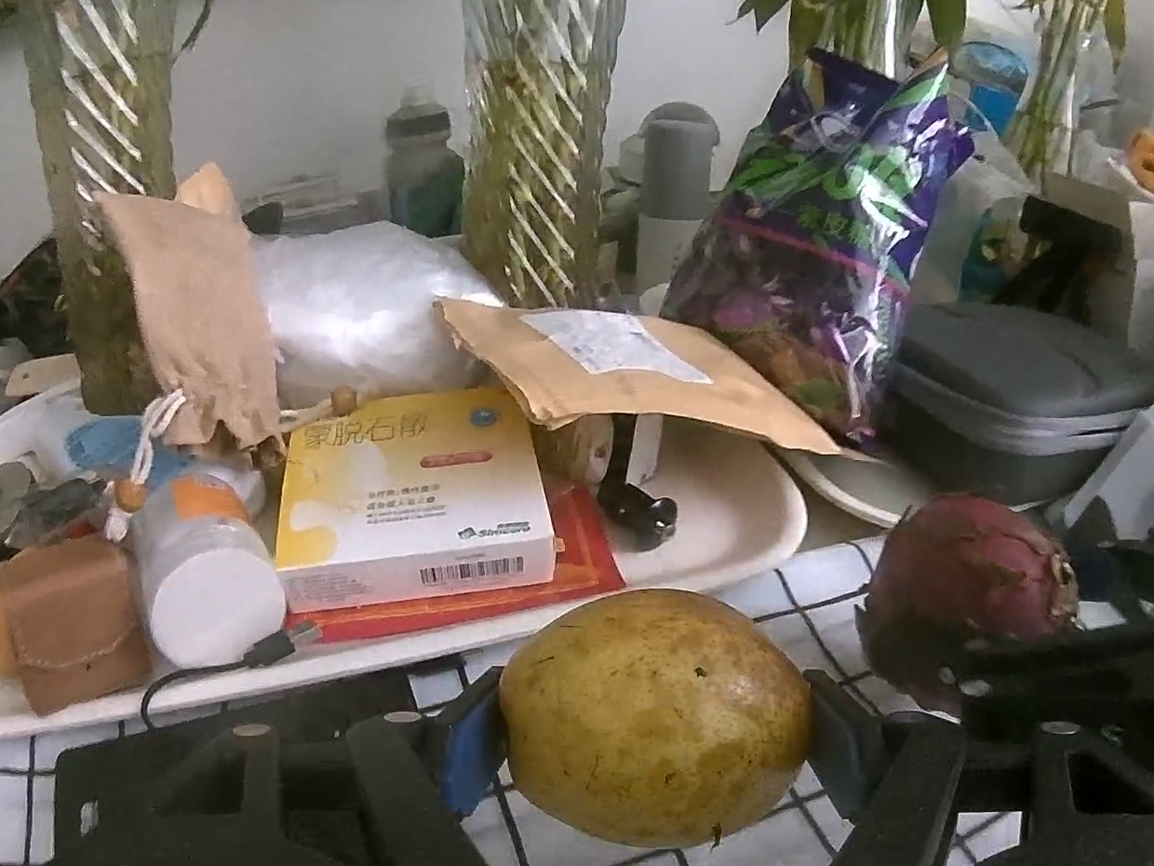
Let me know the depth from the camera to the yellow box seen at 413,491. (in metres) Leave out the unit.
0.262
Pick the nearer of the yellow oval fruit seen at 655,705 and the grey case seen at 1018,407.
yellow oval fruit
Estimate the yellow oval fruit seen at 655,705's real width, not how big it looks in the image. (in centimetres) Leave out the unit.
5.6
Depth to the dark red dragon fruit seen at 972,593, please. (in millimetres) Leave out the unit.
194
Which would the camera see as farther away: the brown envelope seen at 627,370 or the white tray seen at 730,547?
white tray
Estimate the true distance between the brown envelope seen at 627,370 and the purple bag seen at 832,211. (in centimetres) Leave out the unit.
14.4
